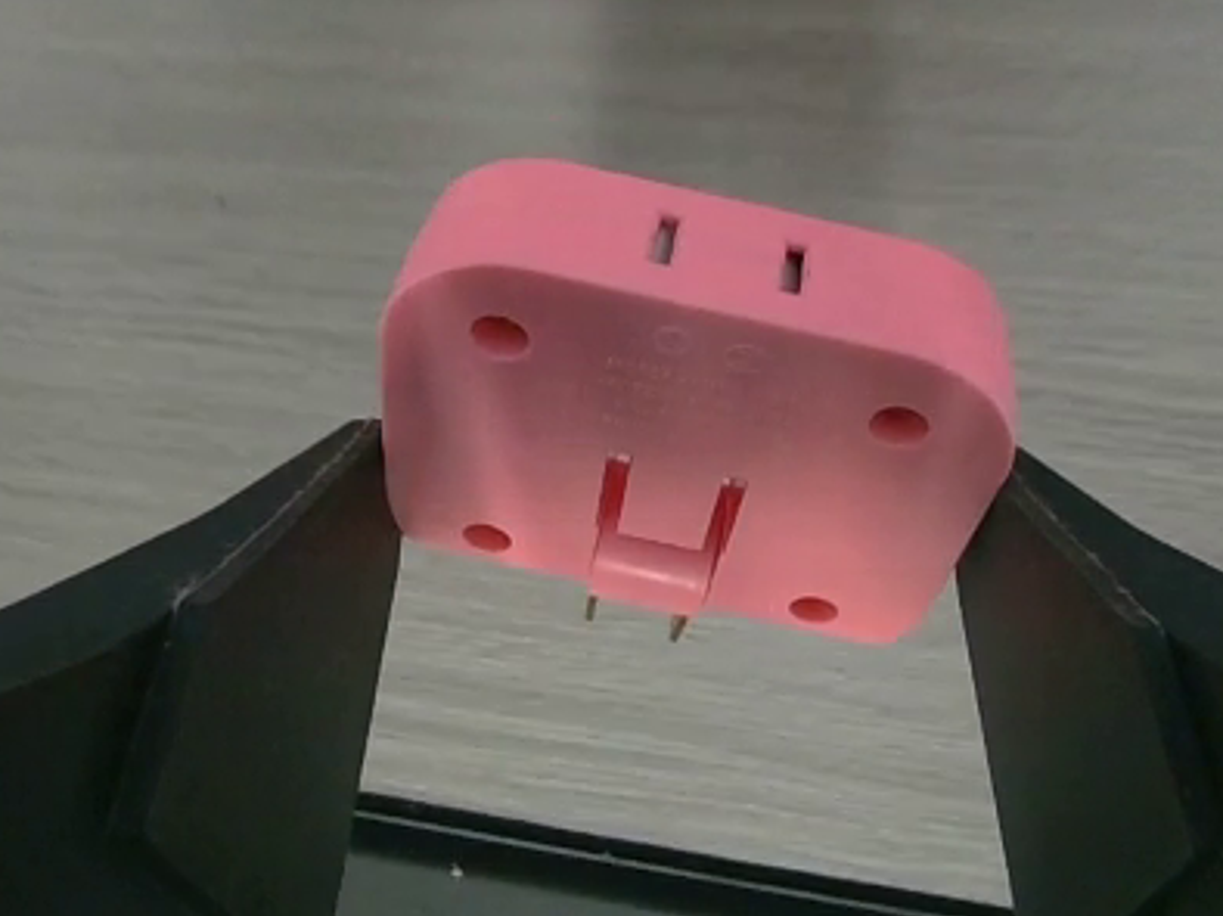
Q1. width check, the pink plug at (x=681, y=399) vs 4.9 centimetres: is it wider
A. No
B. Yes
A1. B

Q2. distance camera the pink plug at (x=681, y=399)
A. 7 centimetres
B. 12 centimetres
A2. B

